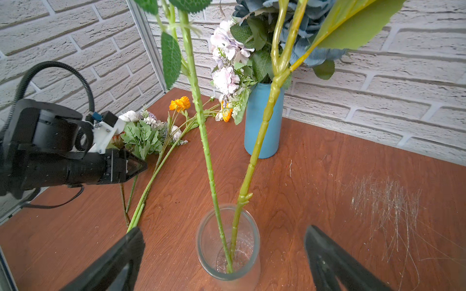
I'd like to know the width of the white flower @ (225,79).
About 3.7 centimeters

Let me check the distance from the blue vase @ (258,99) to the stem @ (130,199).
About 40.0 centimeters

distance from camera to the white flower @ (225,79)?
About 25.9 centimeters

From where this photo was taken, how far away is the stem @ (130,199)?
About 43.3 centimeters

